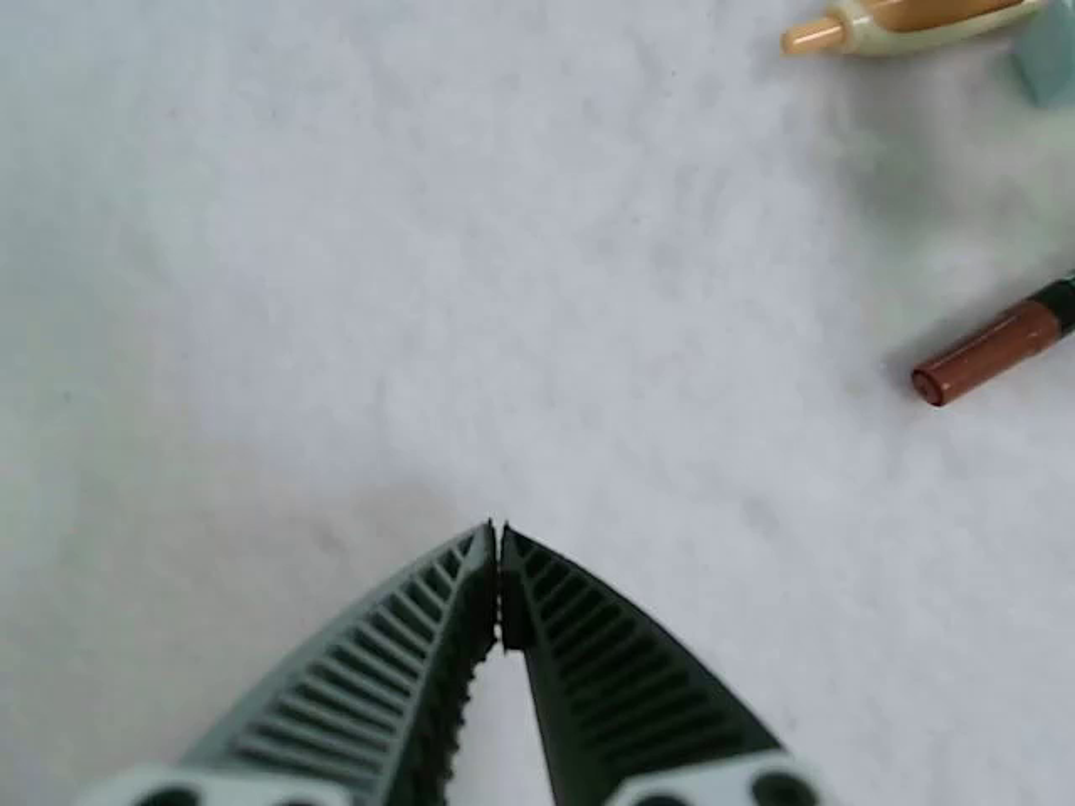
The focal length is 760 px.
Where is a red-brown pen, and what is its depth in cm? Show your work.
Position in the image: (991, 345)
Edges: (990, 324), (1013, 365)
Span in pixels = sqrt((1013 - 990)**2 + (365 - 324)**2) = 47 px
Actual span ~ 1.2 cm
Depth = focal length * actual span / span in pixels = 760 * 1.2 / 47 = 19.4 cm
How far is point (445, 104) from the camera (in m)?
0.21
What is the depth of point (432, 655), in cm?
9.7
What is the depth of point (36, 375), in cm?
21.2
